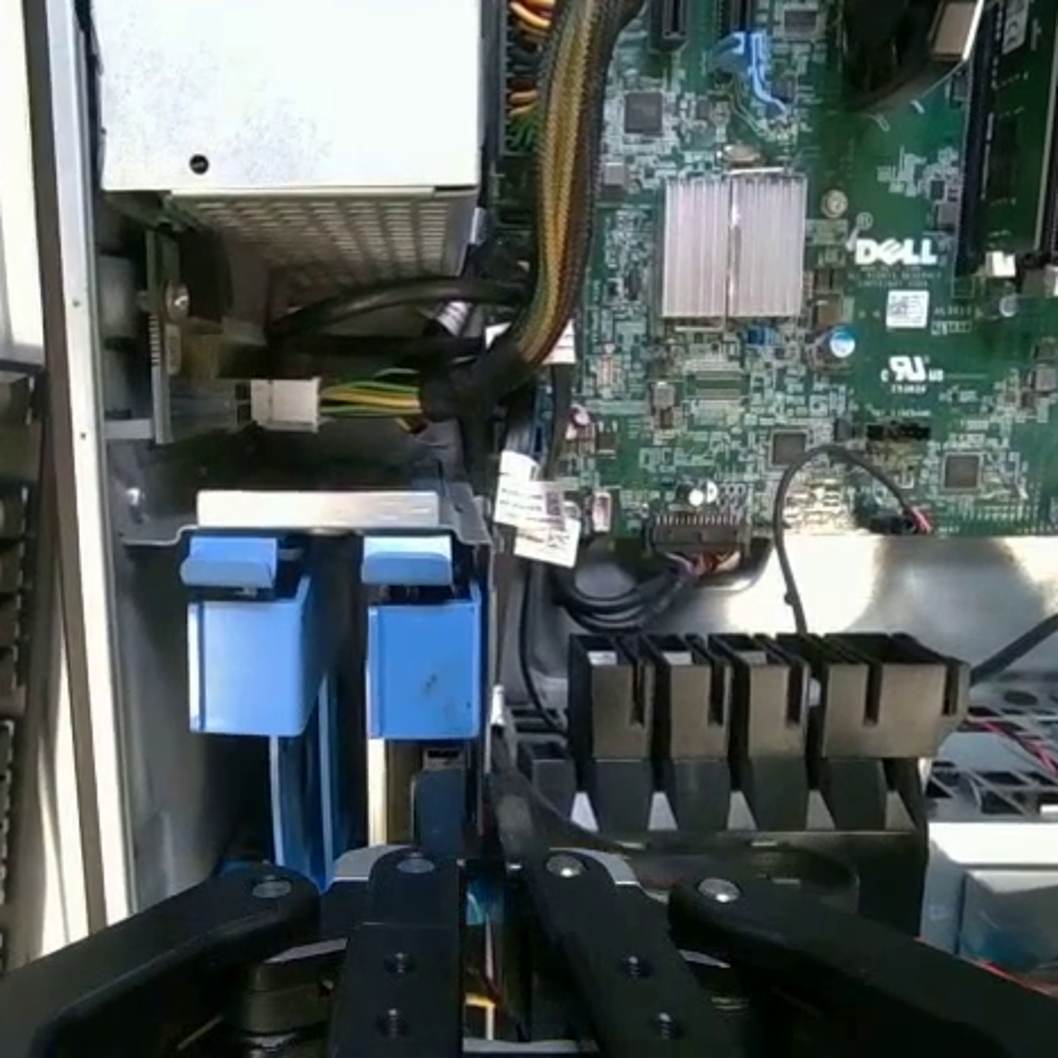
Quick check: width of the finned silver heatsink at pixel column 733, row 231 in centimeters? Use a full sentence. The span of the finned silver heatsink at pixel column 733, row 231 from edge to edge is 4.4 centimetres.
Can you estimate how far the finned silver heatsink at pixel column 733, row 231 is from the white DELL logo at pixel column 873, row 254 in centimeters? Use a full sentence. The estimated distance from the finned silver heatsink at pixel column 733, row 231 to the white DELL logo at pixel column 873, row 254 is 4.9 centimetres.
